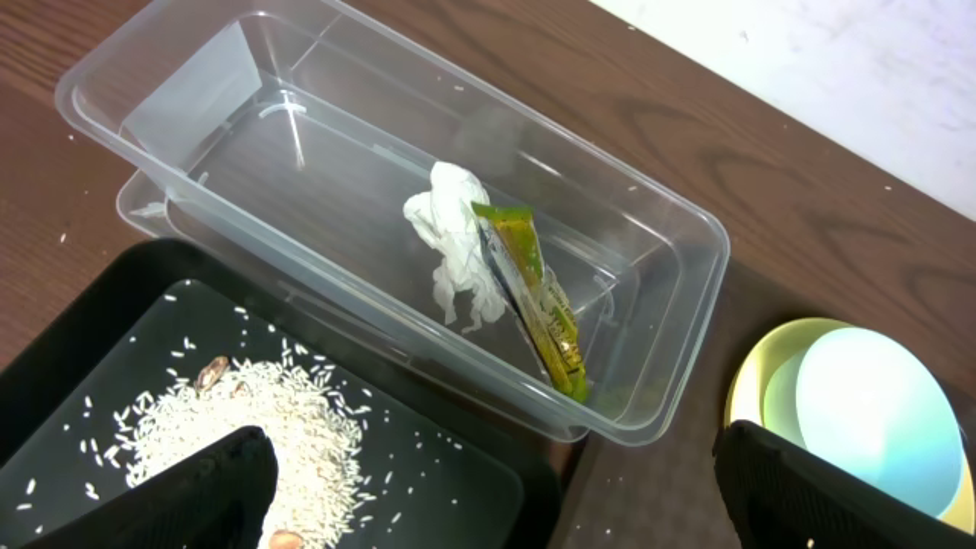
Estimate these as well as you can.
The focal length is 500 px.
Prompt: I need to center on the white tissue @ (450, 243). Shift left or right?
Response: left

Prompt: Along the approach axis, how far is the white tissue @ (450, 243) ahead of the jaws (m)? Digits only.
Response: 0.213

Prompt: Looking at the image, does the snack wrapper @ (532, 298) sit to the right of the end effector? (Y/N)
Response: Y

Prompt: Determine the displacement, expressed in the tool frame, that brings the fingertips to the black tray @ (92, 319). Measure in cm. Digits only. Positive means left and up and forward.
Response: (21.9, -6.8, 16.0)

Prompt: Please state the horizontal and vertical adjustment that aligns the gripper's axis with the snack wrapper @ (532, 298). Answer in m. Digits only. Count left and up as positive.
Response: (-0.025, -0.071)

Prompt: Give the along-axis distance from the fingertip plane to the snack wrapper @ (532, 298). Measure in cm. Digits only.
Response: 19.1

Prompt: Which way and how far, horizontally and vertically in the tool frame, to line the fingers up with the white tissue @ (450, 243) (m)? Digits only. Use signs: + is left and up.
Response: (0.025, -0.045)

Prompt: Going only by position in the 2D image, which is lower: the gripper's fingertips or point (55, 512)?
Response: point (55, 512)

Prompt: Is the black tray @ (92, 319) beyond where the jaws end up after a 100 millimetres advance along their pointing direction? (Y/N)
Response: Y

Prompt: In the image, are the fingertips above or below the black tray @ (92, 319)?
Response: below

